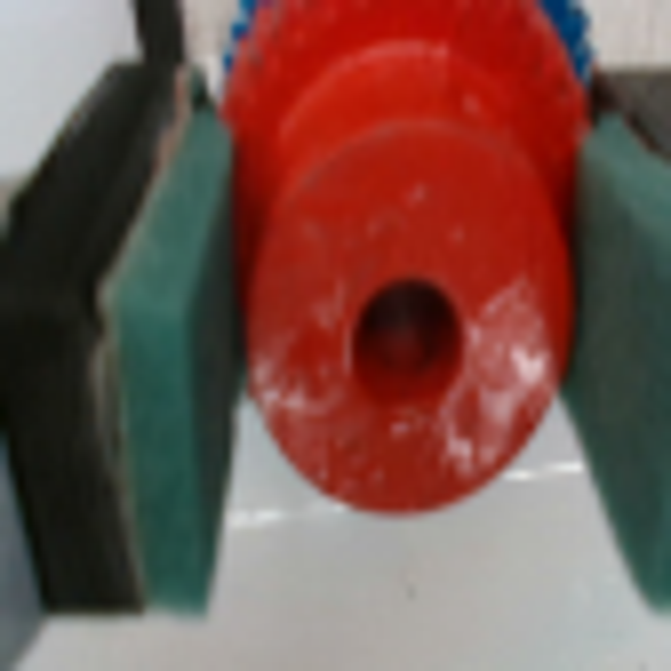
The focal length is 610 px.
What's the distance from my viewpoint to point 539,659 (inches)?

About 13.7 inches from the camera.

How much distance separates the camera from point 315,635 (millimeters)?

Estimated at 345 millimeters.

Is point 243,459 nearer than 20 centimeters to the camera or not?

No

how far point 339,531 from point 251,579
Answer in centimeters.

Around 6.2 centimeters.

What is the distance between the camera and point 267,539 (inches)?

Its depth is about 13.0 inches.

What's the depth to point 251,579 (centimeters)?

33.8 centimeters, roughly.

